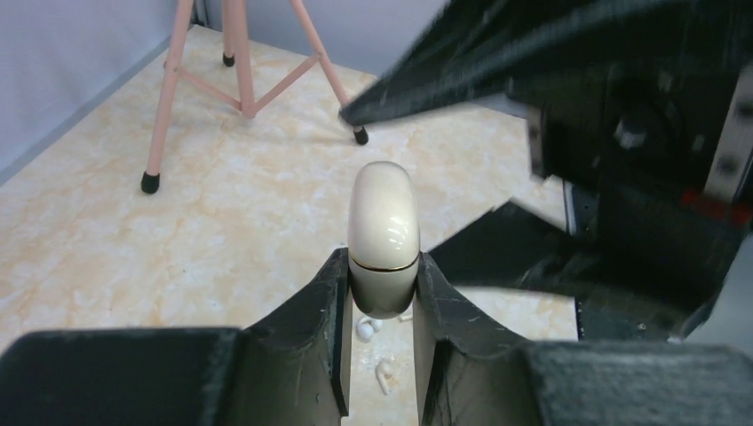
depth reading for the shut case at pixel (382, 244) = 11.2 cm.
